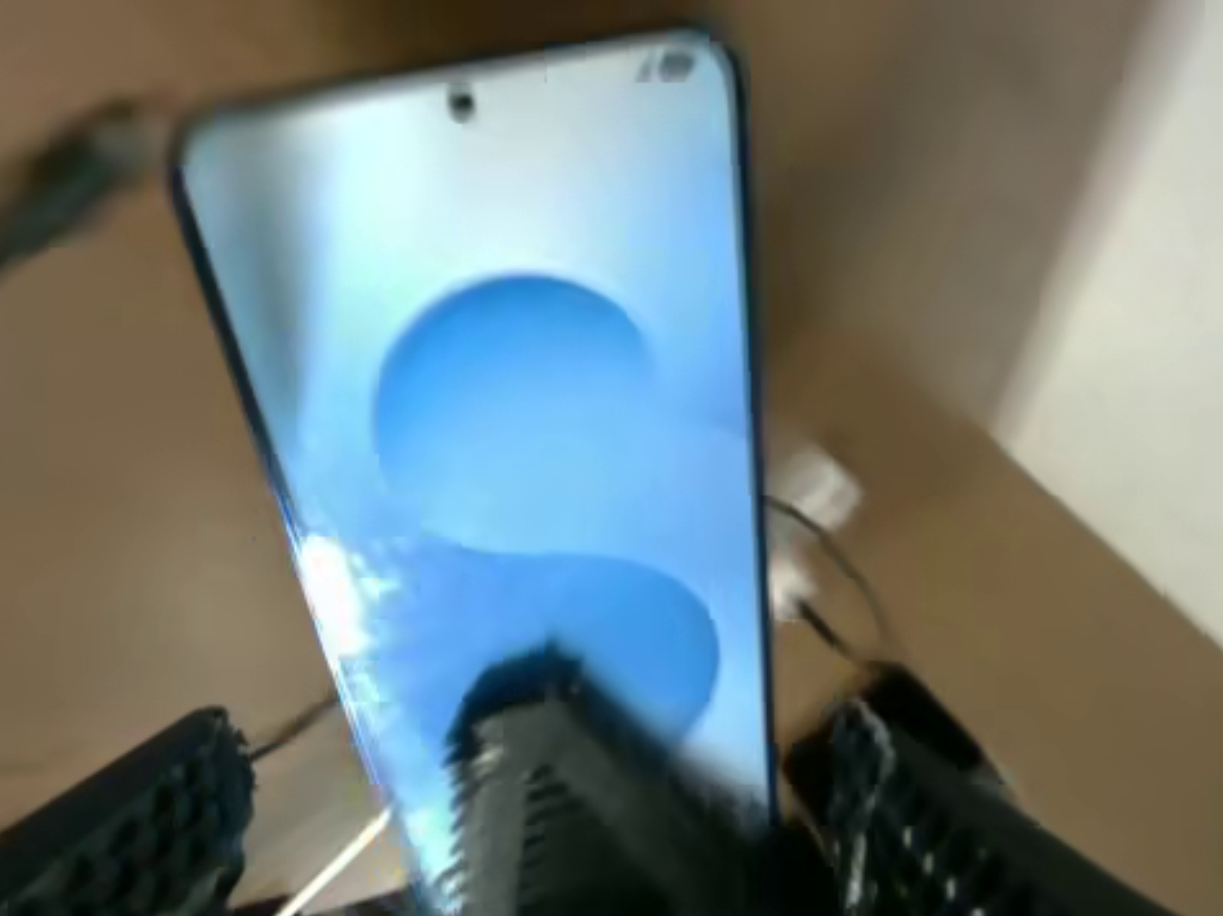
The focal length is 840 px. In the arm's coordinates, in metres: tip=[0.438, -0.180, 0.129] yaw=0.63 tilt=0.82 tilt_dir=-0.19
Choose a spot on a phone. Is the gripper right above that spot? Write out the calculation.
Phone: at (468, 220)
Going straight down, the gripper lands at: (350, 483)
Offset right in the picture ≈ 0.026 m
Offset up in the picture ≈ 0.027 m
Picture right, in the arm's axes = (cos(yaw), sin(yaw)) = (cos(0.63), sin(0.63)) = (0.808, 0.589)
Picture up, in the arm's axes = (-sin(yaw), cos(yaw)) = (-0.589, 0.808)
Move = offset right * picture right + offset up * picture up = 0.026 * (0.808, 0.589) + 0.027 * (-0.589, 0.808) = (0.005, 0.037) m
Target = tip + move = (0.438, -0.180) + (0.005, 0.037) = (0.443, -0.143) m
Length of the move = sqrt(0.005^2 + 0.037^2) = 0.037 m
Lined up (within 0.02 m)? 0.037 >= 0.02, so no
